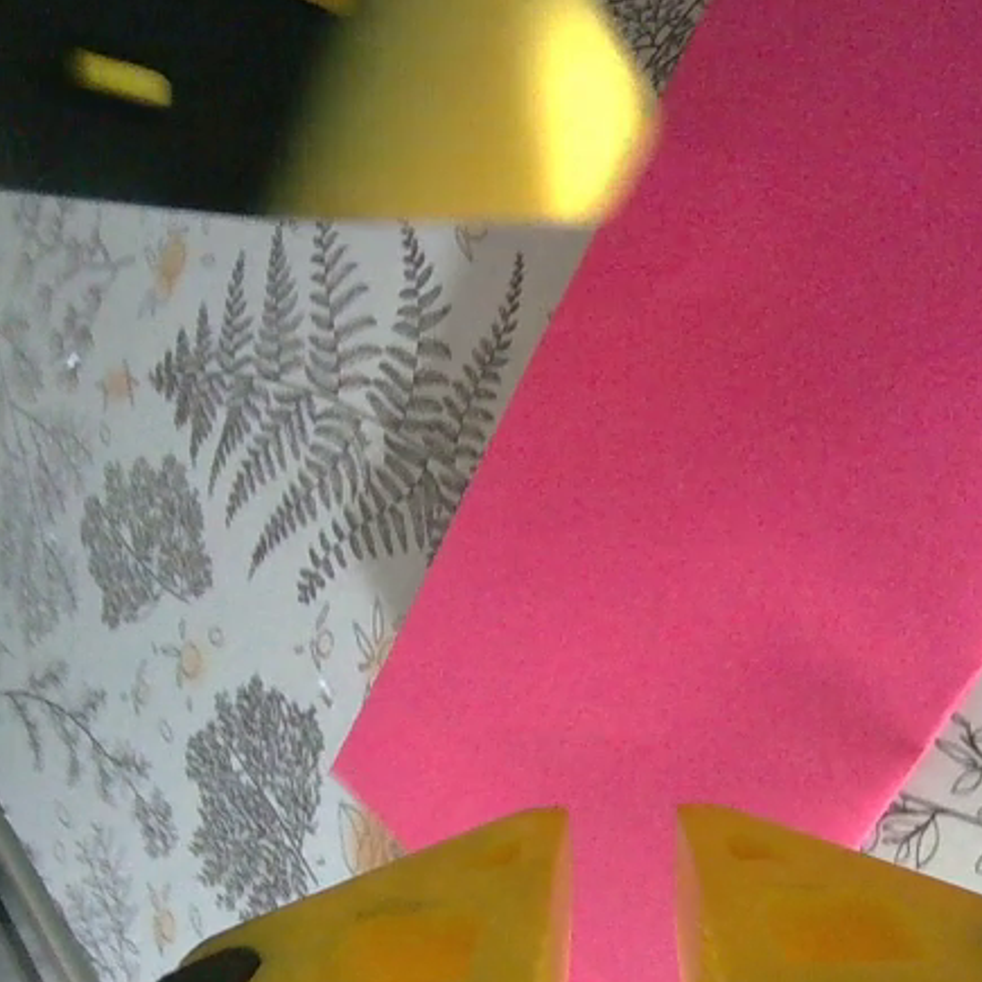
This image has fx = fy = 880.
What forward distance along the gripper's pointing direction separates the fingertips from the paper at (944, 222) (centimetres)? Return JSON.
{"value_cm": 7.0}
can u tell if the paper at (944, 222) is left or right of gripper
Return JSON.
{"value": "right"}
